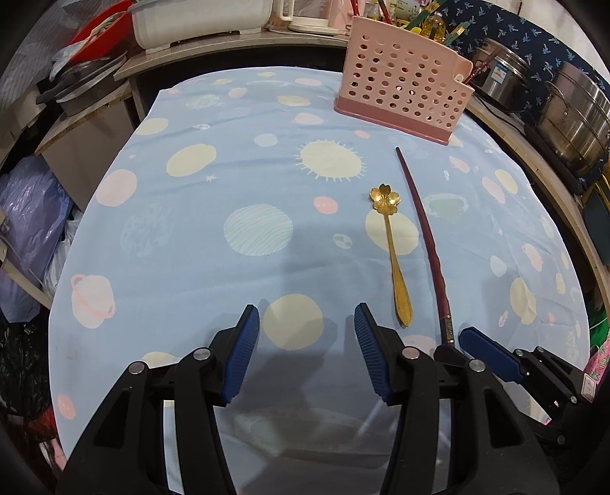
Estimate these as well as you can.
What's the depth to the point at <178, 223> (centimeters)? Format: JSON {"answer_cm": 15.9}
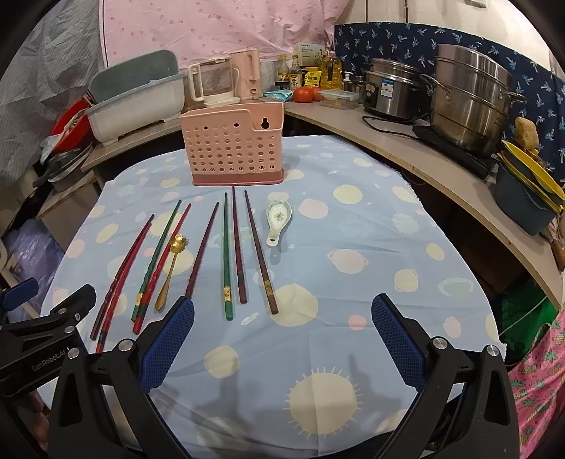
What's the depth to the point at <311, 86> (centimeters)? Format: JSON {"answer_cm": 93.0}
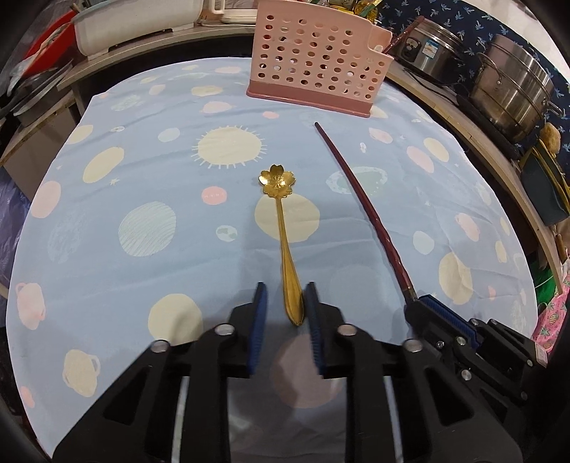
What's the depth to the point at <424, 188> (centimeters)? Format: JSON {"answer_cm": 21.1}
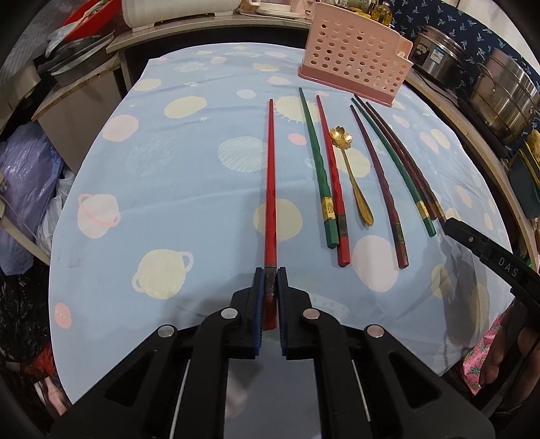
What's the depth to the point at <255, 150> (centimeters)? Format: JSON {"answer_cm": 18.2}
